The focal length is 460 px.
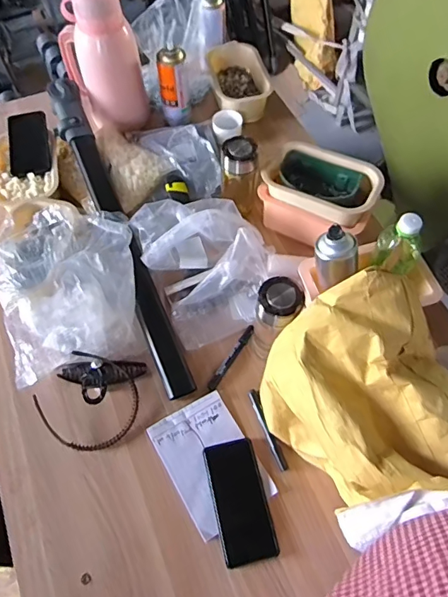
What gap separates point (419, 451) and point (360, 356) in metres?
0.126

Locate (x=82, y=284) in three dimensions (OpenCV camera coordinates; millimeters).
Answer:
(-233, -22, 755)

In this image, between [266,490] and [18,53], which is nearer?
[266,490]

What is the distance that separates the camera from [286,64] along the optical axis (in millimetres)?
2371

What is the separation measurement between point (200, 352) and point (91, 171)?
1.410 ft

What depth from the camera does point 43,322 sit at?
0.745m

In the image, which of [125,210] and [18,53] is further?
[18,53]

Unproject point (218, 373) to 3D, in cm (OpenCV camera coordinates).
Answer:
(-0.9, 12.5, 76.0)

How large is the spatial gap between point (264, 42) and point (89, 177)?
6.031ft

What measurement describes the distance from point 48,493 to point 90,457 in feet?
0.245

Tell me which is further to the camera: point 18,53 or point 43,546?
point 18,53

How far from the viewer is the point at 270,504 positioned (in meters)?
0.667

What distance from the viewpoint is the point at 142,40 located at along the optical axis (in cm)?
99.2

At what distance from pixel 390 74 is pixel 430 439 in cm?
75.0

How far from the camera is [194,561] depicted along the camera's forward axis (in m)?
0.633

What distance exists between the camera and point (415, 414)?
1.744 feet

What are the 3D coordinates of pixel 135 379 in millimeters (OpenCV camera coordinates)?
(-145, 134, 753)

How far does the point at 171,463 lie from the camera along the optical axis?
27.26 inches

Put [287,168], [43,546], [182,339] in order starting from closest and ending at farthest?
[43,546] < [182,339] < [287,168]

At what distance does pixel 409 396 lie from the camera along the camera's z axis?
53.3 centimetres

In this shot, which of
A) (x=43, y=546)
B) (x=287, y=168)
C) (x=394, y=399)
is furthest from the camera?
(x=287, y=168)

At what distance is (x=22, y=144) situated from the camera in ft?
3.023

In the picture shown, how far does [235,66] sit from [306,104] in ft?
4.232
